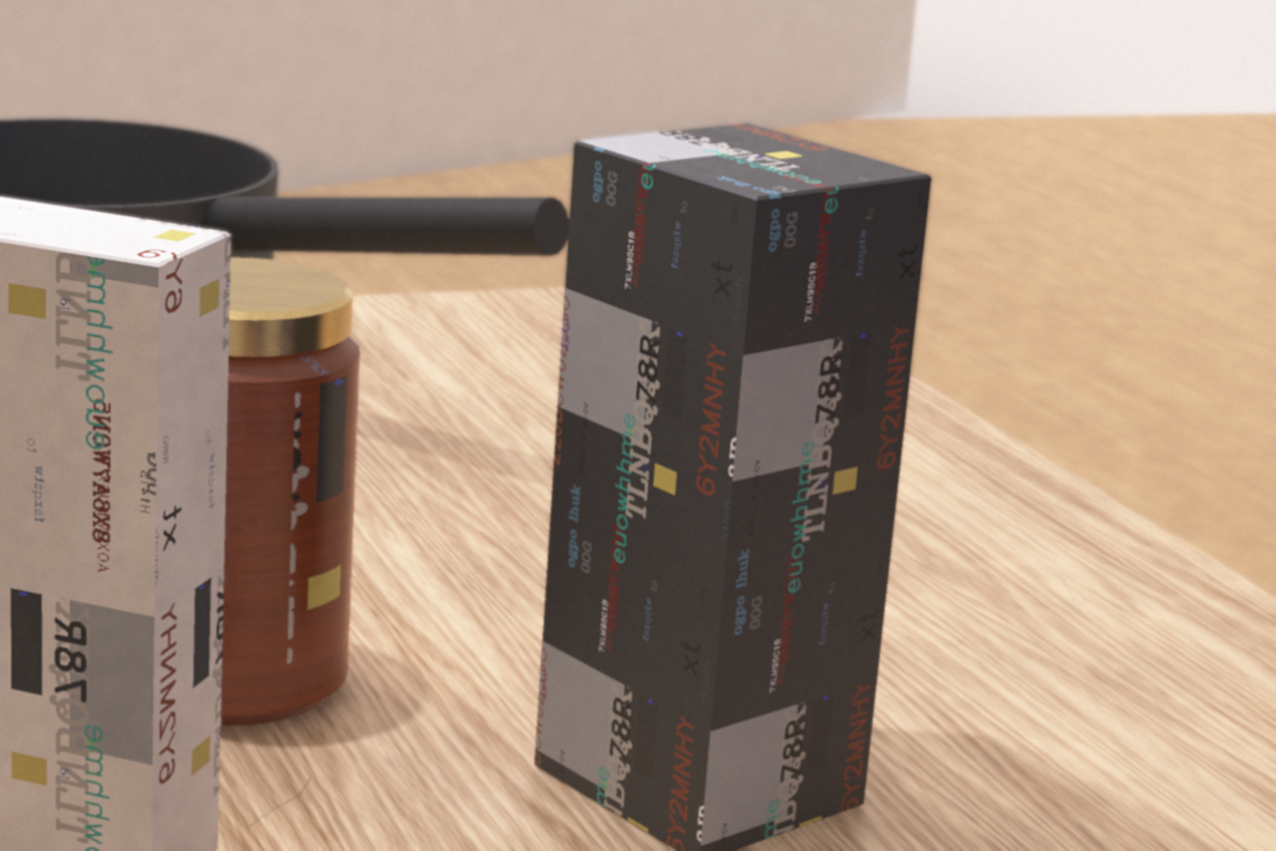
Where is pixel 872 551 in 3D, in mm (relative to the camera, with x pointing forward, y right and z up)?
(721, 67, -36)

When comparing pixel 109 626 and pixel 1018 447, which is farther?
pixel 1018 447

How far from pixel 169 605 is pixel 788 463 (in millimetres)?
169

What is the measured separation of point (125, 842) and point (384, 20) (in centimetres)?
439.1

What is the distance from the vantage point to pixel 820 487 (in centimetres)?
69.9

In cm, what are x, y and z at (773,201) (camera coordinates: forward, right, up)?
(65.4, 3.5, 5.8)

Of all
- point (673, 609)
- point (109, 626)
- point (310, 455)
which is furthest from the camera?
point (310, 455)

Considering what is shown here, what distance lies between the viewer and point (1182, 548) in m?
0.986

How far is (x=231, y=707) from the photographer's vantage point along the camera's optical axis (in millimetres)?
766

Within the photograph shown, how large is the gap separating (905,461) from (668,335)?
15.54 inches

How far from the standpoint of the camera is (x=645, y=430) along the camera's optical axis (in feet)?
2.291

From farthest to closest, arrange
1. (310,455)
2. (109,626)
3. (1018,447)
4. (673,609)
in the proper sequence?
(1018,447) > (310,455) > (673,609) > (109,626)

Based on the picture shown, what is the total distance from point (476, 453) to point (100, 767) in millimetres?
393

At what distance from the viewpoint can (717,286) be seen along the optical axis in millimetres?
667

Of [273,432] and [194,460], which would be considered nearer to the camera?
[194,460]

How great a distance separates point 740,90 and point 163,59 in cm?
155.5

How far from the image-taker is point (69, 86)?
4.485 metres

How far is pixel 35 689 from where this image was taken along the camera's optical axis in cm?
65.5

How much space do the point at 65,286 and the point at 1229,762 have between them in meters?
0.400

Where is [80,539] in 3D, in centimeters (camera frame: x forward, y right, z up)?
(63.8, -14.1, -2.9)

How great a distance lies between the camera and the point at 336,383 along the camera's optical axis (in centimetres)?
75.2

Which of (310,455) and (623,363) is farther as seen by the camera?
(310,455)

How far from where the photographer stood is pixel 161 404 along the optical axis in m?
0.622
